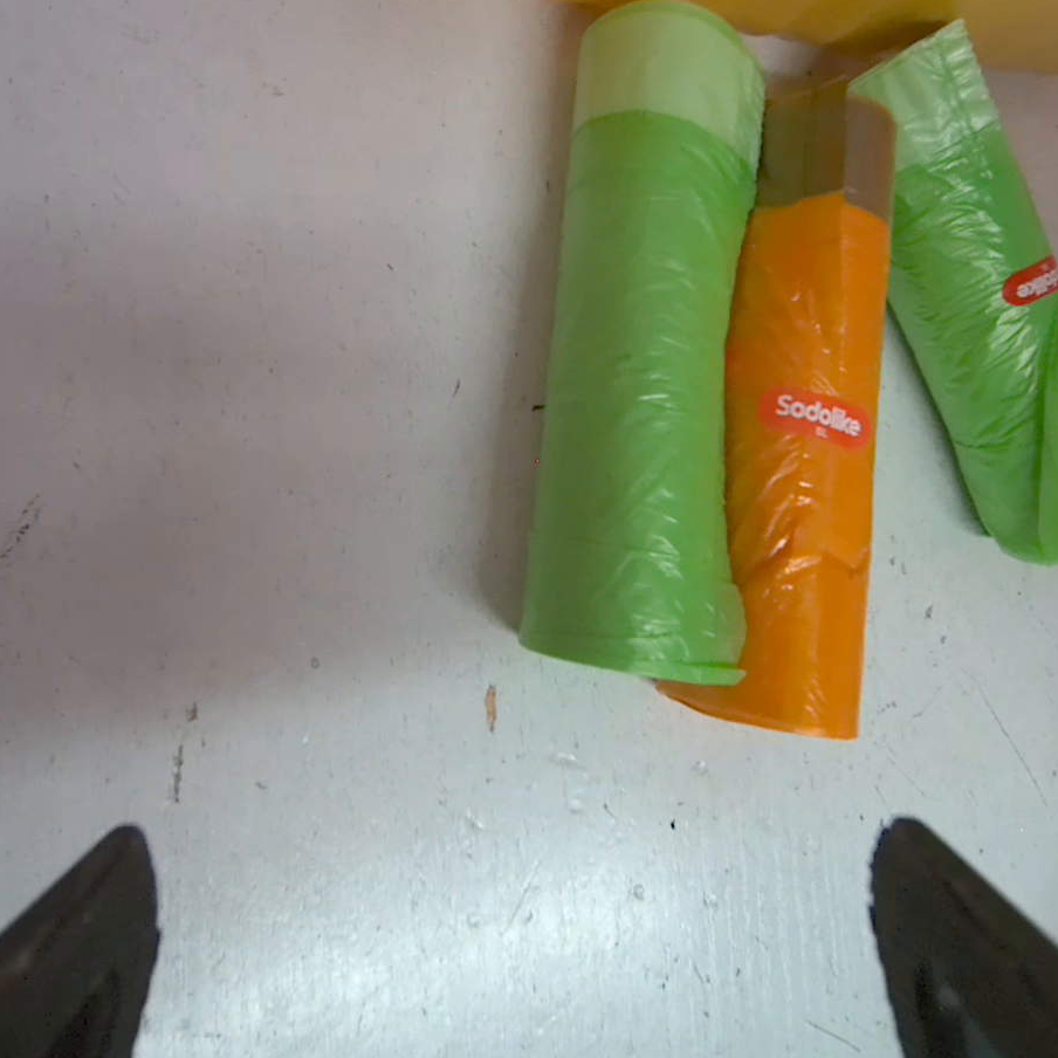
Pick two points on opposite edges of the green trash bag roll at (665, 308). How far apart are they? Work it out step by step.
True size ≈ 14.5 cm
Edges: (629, 671), (695, 7)
Size in the image = √((695 − 629)² + (671 − 7)²) = 667 px
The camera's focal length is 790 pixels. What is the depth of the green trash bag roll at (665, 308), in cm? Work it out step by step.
Distance = focal length × true size / size in the image = 790 × 14.5 / 667 = 17.2 cm
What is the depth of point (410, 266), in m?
0.19
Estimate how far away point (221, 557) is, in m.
0.17
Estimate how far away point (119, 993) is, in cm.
8.9
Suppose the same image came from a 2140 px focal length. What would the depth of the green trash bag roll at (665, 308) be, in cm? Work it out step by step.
Distance = focal length × true size / size in the image = 2140 × 14.5 / 667 = 46.5 cm
